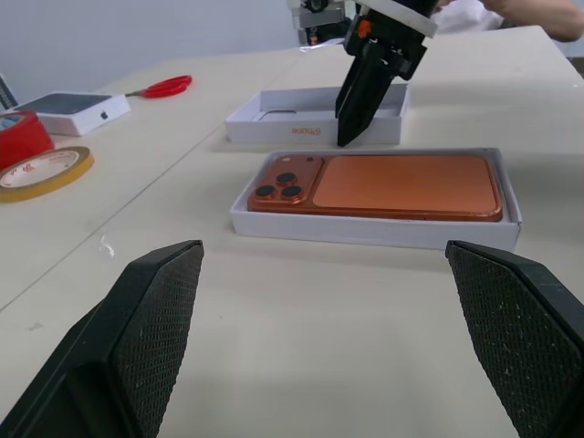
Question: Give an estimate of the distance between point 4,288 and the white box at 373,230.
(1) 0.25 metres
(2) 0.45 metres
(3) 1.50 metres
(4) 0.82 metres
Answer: 1

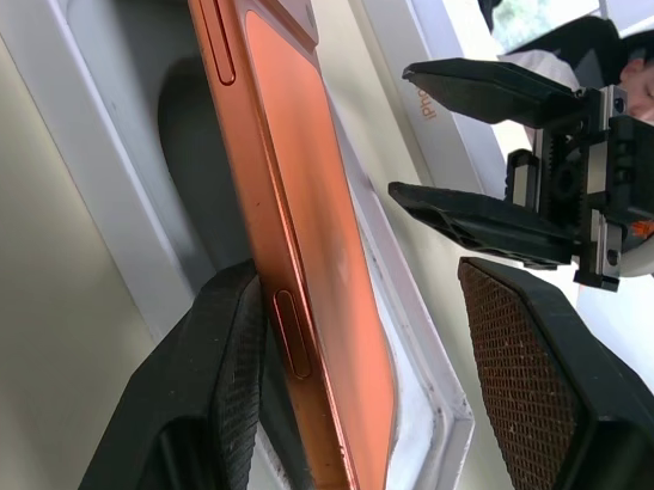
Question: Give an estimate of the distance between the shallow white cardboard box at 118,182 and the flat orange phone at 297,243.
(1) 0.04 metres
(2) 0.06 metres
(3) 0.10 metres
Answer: 1

